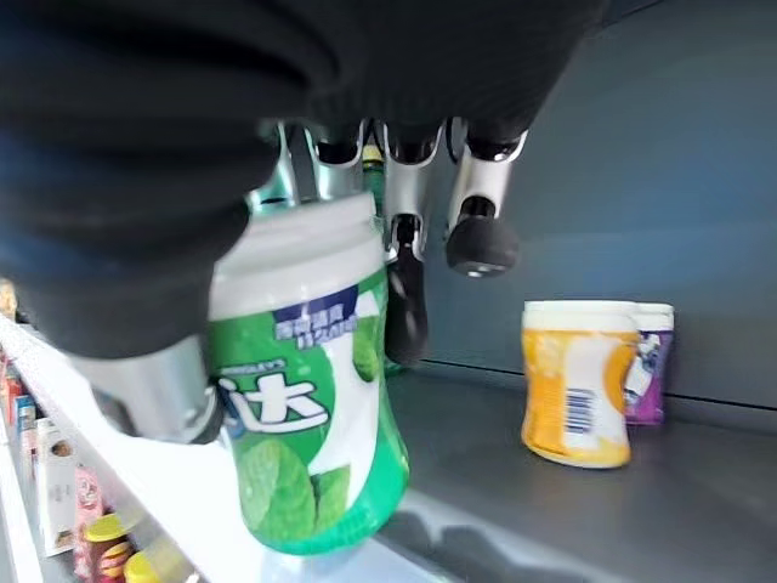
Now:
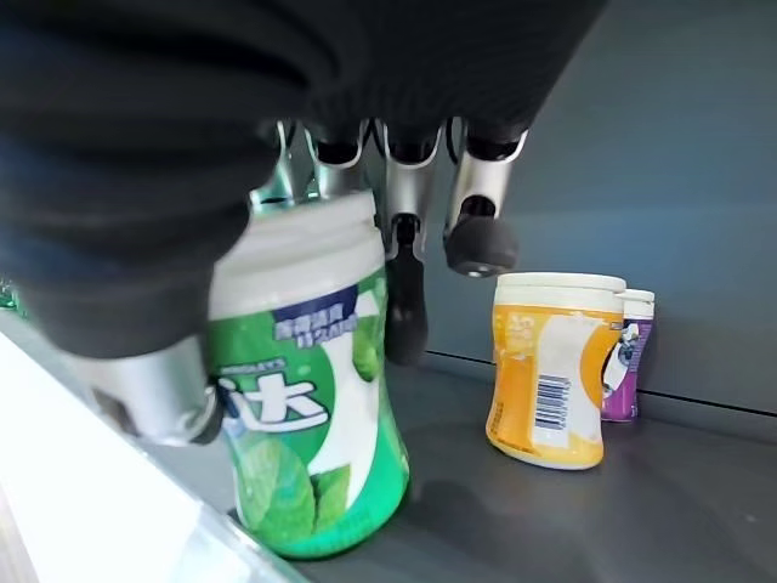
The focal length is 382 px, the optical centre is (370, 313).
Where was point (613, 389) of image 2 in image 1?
[639, 395]
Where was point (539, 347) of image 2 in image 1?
[565, 364]
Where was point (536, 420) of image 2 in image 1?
[566, 427]
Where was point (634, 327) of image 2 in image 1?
[655, 338]
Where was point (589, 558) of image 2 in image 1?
[612, 536]
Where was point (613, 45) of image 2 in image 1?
[618, 79]
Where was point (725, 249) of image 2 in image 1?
[737, 261]
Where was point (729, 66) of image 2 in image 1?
[727, 93]
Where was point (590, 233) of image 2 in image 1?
[610, 251]
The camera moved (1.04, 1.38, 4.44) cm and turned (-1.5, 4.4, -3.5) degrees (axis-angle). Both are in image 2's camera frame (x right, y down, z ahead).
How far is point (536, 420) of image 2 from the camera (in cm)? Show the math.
Match in image 1: (566, 427)
Lens distortion: small
Without the rotation = (566, 427) rotated by (1.5, -4.4, 3.5) degrees = (522, 423)
Parallax in x = 522 - 536 = -14 px
Pixels from centre = 522 - 370 = 152 px
Depth = (focal length * move right - pixels from centre * move ahead) / parallax = (382 * 1.04 - 152 * 4.44) / (-14) = (397.28 - 674.88) / (-14) = -277.6 / (-14) = 19.8 cm
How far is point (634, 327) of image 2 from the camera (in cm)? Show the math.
Match in image 1: (655, 338)
Lens distortion: small
Without the rotation = (655, 338) rotated by (1.5, -4.4, 3.5) degrees = (610, 343)
Parallax in x = 610 - 634 = -24 px
Pixels from centre = 610 - 370 = 240 px
Depth = (focal length * move right - pixels from centre * move ahead) / parallax = (382 * 1.04 - 240 * 4.44) / (-24) = (397.28 - 1065.6) / (-24) = -668.32 / (-24) = 27.8 cm
